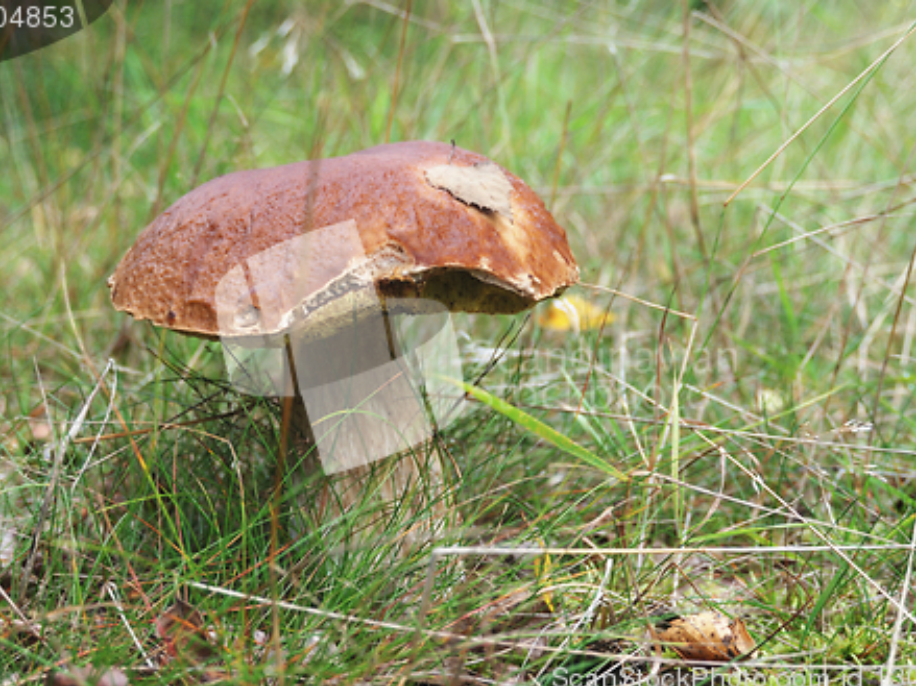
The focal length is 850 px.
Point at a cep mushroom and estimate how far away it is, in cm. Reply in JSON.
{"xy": [347, 292], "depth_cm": 21.5}
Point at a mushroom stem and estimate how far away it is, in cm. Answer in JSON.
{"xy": [372, 480], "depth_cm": 26.7}
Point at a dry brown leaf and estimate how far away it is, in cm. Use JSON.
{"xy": [704, 637], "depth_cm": 22.8}
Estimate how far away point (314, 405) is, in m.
0.268
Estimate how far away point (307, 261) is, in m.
0.214
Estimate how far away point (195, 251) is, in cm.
22.4
